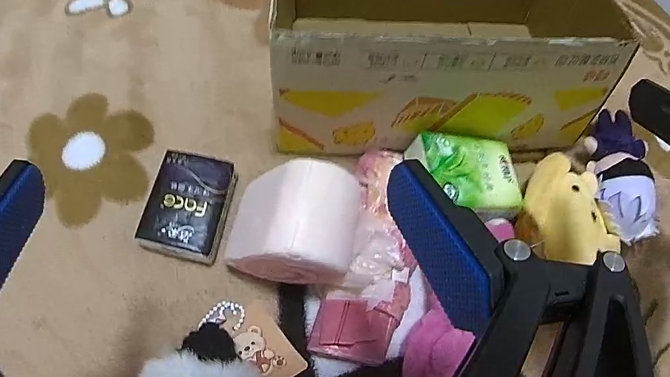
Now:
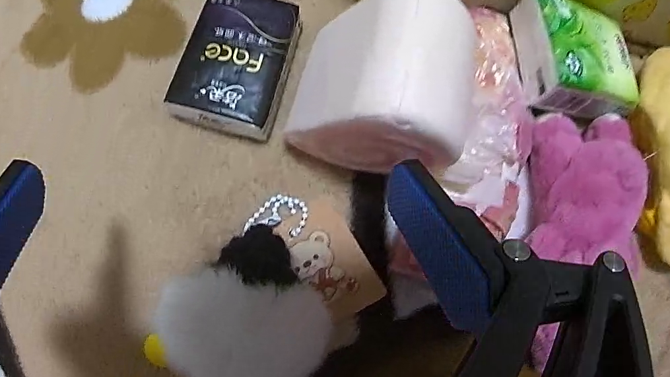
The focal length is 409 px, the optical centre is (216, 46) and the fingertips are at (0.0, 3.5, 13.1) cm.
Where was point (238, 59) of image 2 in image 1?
[188, 206]
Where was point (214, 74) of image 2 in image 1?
[170, 218]
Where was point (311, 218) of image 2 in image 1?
[248, 316]
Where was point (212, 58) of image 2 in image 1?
[169, 206]
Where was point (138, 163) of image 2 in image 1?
[117, 280]
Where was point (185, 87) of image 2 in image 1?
[149, 227]
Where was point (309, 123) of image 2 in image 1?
[237, 255]
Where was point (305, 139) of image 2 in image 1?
[239, 263]
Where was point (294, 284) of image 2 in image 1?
[238, 361]
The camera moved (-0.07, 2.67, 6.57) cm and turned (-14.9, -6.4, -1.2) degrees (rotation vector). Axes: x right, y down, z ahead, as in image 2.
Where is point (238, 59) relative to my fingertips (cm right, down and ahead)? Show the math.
Match in image 1: (188, 206)
Lens distortion: too large to triangulate
Estimated depth: about 17.7 cm
Right of the camera = (x - centre x) * depth / focal length = (238 - 216) * 17.7 / 409 = 1.0 cm
Down from the camera = (y - centre y) * depth / focal length = (59 - 46) * 17.7 / 409 = 0.6 cm
Offset = (right, down, depth) - fingertips = (1.0, 0.6, 17.7) - (0.0, 3.5, 13.1) = (1.0, -2.9, 4.6) cm
Would closing now pinch that exact spot? no
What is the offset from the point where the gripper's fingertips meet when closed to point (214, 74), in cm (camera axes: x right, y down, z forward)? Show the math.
Match in image 1: (170, 218)
Lens distortion: too large to triangulate
Estimated depth: about 17.6 cm
Right of the camera = (x - centre x) * depth / focal length = (214 - 216) * 17.6 / 409 = -0.1 cm
Down from the camera = (y - centre y) * depth / focal length = (74 - 46) * 17.6 / 409 = 1.2 cm
Offset = (right, down, depth) - fingertips = (-0.1, 1.2, 17.6) - (0.0, 3.5, 13.1) = (-0.1, -2.3, 4.5) cm
Would closing now pinch that exact spot? no
